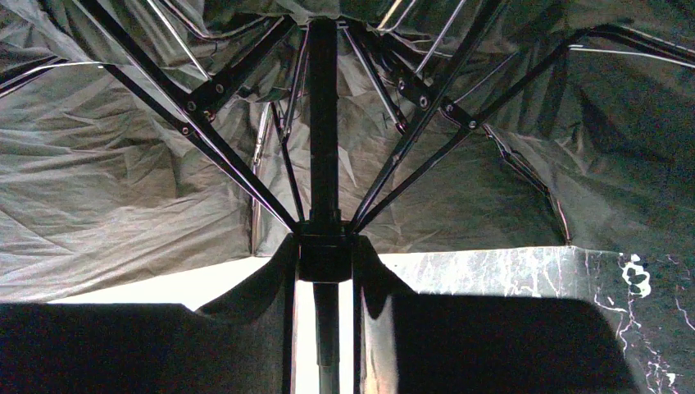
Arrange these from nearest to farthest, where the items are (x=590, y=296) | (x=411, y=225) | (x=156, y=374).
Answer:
(x=156, y=374) → (x=411, y=225) → (x=590, y=296)

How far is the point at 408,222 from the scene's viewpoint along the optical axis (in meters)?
0.28

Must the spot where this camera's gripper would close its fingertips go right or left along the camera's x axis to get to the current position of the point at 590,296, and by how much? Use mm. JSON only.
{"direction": "right", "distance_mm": 292}

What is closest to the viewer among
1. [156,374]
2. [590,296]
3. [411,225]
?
[156,374]

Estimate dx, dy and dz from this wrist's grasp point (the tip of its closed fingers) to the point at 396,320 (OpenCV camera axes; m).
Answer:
(0.012, -0.007, -0.116)

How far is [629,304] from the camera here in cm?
37.1

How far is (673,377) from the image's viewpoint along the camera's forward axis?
1.017 ft

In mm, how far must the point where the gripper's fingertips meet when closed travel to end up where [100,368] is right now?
121

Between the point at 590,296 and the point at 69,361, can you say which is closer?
the point at 69,361

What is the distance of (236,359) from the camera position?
0.04 meters

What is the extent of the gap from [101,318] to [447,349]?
0.03 meters

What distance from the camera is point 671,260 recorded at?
1.164 feet

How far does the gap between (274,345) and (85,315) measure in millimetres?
22

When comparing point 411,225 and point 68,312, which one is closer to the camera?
point 68,312

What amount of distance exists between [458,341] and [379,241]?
0.840 ft

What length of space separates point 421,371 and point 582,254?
0.52m

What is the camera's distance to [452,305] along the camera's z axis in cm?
3.4

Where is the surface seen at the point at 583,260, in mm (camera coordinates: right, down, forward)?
(297, 75, 443)

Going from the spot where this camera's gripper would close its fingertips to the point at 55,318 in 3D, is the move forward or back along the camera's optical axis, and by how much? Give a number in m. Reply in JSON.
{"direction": "back", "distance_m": 0.117}

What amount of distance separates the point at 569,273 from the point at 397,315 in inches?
20.12

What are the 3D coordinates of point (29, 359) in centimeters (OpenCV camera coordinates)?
(-2.7, 1.3, 3.0)

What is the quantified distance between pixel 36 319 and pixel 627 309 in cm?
47.8

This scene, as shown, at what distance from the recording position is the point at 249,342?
4.5 cm

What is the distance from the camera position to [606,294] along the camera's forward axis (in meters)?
0.40

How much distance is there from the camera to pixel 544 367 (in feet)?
0.10

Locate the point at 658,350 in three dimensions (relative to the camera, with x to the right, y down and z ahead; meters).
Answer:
(0.291, 0.140, 0.329)

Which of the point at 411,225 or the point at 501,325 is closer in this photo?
the point at 501,325
